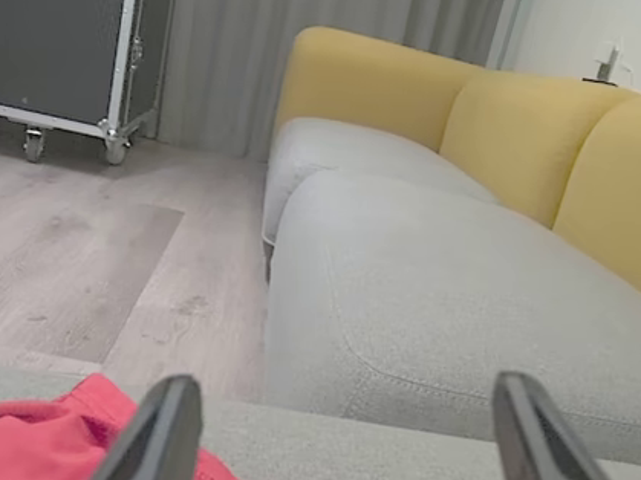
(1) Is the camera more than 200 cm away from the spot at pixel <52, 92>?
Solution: Yes.
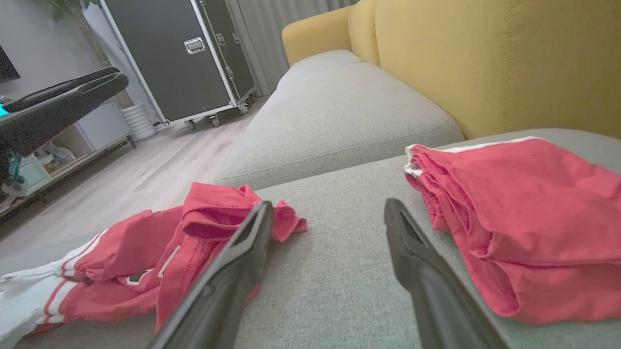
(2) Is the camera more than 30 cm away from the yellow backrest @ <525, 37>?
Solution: Yes.
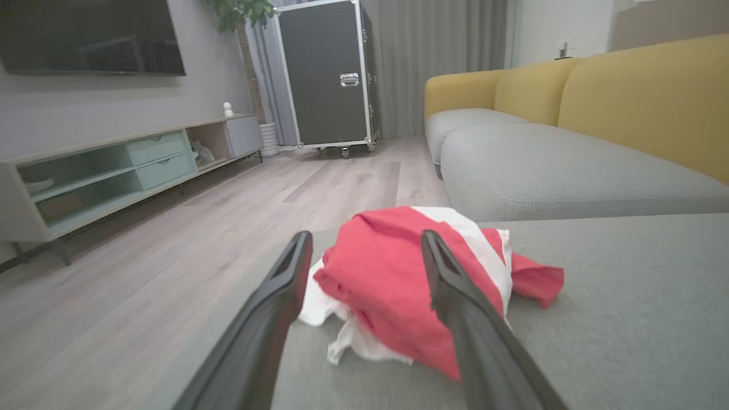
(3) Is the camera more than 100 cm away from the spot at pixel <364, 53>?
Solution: Yes.
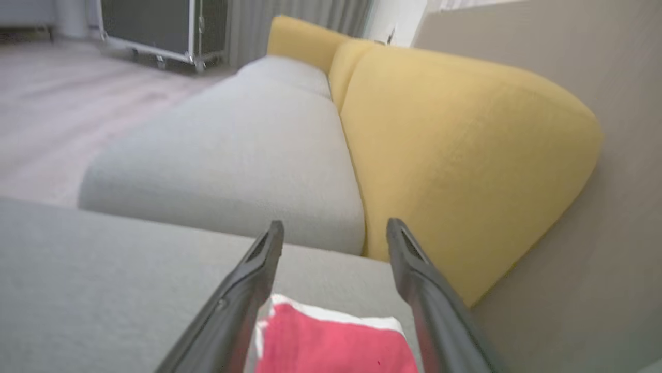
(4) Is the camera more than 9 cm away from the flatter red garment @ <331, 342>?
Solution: Yes.
